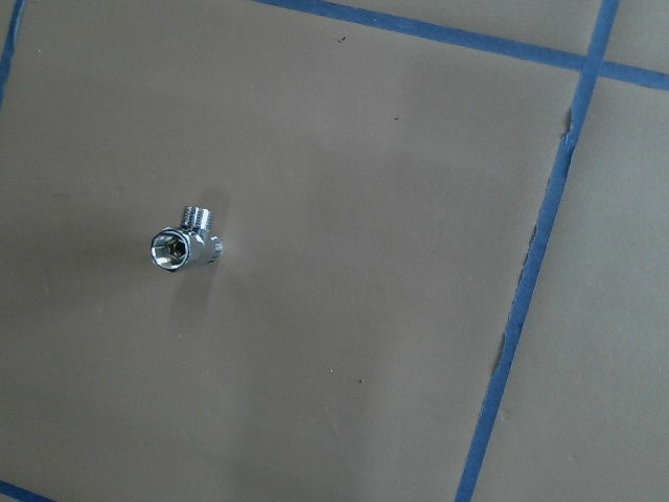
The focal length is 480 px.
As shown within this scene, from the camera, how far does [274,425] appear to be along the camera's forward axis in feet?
1.090

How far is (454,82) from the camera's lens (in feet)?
1.021

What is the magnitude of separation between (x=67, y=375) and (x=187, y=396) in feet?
0.307

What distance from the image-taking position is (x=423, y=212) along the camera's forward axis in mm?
316

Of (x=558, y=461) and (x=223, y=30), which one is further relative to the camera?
(x=223, y=30)

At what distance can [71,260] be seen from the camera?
1.153 feet

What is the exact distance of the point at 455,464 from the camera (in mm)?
316

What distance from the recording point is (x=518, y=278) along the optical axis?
0.308 meters

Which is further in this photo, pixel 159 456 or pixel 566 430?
pixel 159 456

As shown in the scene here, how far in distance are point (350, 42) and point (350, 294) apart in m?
0.167

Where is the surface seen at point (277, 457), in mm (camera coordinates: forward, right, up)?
(332, -40, -143)

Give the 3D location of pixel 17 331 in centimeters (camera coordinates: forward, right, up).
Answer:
(35.9, -23.7, -6.1)

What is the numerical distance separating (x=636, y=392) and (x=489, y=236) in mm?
132

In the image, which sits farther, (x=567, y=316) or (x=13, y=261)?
(x=13, y=261)

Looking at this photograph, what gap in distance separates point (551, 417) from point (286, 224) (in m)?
0.212

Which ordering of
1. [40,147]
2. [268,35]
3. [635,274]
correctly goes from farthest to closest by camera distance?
[40,147], [268,35], [635,274]

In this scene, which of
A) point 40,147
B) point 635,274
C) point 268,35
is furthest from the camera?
point 40,147

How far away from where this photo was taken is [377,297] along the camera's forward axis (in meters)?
0.321

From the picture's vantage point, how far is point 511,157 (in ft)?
1.008

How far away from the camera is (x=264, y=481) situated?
33.4 centimetres

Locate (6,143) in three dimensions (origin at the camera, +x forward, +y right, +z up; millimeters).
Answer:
(357, -244, 78)

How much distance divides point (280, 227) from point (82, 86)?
7.05 inches

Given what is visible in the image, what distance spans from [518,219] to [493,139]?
0.174 feet
